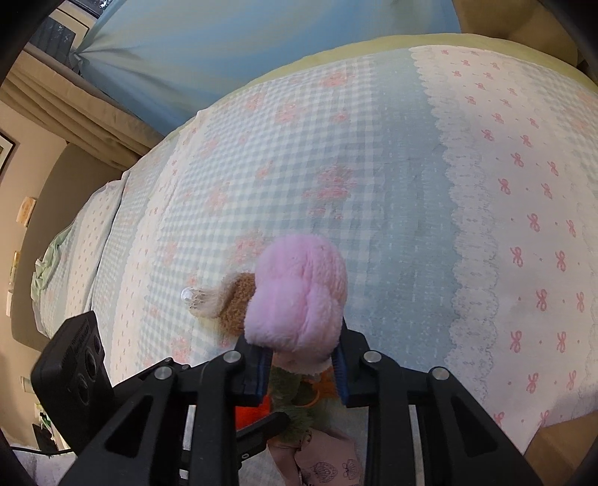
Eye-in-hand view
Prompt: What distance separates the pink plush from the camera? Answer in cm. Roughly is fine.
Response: 8 centimeters

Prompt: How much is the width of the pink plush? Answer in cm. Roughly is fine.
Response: 4 centimeters

